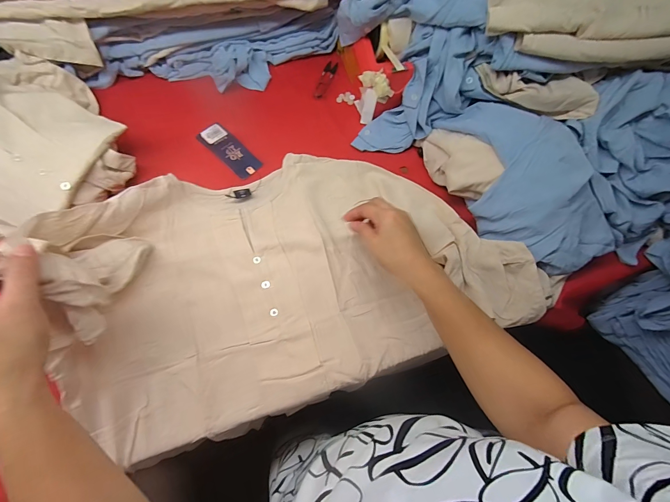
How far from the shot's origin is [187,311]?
1.396 ft

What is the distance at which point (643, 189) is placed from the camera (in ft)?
1.539

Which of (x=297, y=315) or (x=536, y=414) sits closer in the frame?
(x=536, y=414)

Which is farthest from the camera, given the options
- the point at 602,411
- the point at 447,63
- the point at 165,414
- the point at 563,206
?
the point at 602,411

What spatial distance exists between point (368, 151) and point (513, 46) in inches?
10.01

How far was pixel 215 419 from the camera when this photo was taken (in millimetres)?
390

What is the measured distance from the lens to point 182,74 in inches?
22.35

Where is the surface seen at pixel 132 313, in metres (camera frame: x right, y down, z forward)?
(-0.262, 0.080, 0.405)

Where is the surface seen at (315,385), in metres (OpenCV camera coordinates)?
(-0.026, 0.178, 0.413)

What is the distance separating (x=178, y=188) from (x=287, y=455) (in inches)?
18.45

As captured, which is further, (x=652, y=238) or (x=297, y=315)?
(x=652, y=238)

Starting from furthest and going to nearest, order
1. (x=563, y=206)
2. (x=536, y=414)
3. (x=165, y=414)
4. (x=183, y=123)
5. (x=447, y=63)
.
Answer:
1. (x=183, y=123)
2. (x=447, y=63)
3. (x=563, y=206)
4. (x=165, y=414)
5. (x=536, y=414)

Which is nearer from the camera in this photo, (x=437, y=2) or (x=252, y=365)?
(x=252, y=365)

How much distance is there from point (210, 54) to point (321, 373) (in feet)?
1.879

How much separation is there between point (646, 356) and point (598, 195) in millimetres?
303

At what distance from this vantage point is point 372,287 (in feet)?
1.523

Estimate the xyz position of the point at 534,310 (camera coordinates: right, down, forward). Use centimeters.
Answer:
(28.0, 8.4, 44.0)

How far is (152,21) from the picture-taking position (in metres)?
0.516

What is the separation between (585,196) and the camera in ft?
1.496

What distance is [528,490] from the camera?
7.76 inches

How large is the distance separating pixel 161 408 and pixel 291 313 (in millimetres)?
195

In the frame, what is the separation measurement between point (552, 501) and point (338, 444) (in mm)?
205

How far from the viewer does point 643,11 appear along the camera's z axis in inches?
17.49
